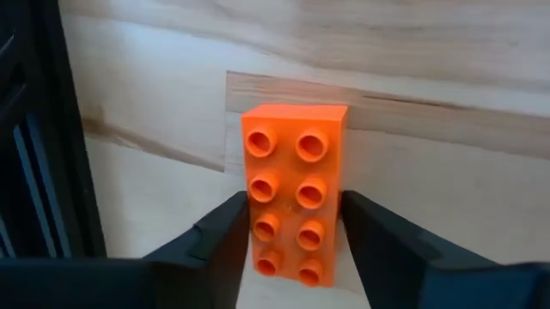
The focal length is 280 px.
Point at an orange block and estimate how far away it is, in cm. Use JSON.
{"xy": [293, 133], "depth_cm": 8.4}
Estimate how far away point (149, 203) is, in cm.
14.4
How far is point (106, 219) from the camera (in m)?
0.16
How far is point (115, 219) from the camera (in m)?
0.16
